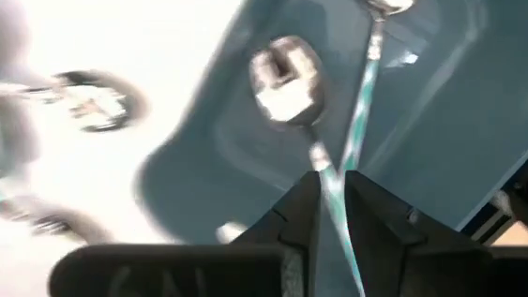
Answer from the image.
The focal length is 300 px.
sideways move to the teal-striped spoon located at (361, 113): 3.0 cm right
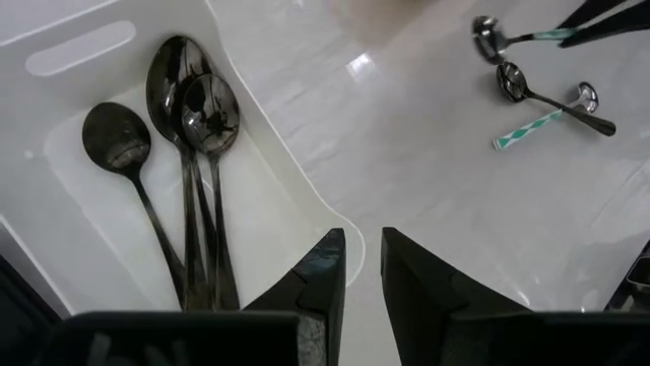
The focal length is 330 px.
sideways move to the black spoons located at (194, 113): 9.9 cm left
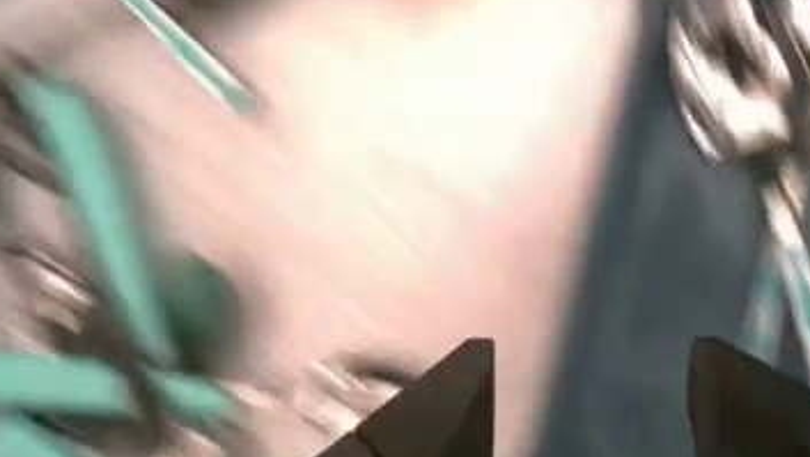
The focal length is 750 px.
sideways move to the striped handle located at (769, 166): 7.1 cm right
